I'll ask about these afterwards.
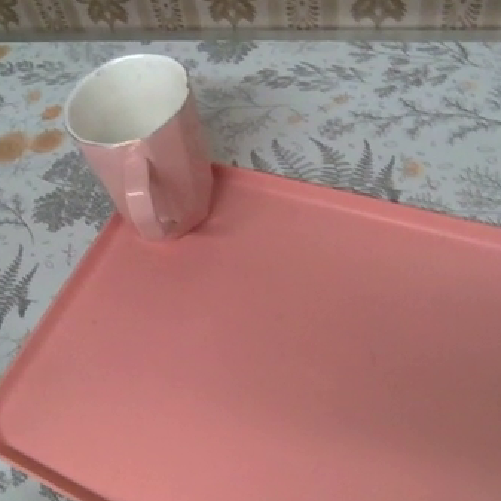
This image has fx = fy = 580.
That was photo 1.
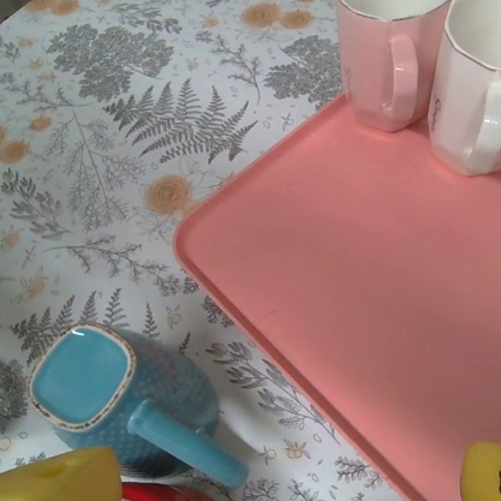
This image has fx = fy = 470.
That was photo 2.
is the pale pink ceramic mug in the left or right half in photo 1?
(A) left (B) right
A
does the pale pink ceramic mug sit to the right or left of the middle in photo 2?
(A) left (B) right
B
